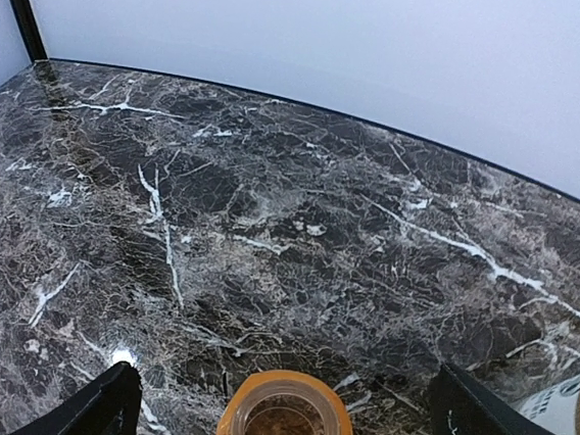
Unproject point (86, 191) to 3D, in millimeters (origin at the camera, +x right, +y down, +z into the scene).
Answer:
(-208, -26, 315)

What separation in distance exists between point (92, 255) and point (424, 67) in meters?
0.387

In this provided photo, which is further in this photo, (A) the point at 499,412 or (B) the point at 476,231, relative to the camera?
(B) the point at 476,231

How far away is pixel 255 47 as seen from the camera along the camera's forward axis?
0.411m

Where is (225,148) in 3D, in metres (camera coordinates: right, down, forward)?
(-0.068, -0.072, 0.359)

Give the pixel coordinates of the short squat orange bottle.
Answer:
[283,421]

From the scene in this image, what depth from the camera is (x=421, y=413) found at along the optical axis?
0.666ft

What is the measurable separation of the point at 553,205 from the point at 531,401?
0.973ft

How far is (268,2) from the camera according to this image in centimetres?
35.7

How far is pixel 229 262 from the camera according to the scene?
0.274 m

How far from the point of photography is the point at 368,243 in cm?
29.1

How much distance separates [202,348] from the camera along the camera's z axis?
22.9 cm

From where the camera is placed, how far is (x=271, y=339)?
237 mm

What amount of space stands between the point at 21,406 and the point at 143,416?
104 mm

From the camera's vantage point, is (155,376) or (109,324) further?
(109,324)

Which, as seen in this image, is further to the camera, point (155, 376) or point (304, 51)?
point (304, 51)

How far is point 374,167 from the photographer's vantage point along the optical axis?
34.9cm

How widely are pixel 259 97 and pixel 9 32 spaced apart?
0.578m
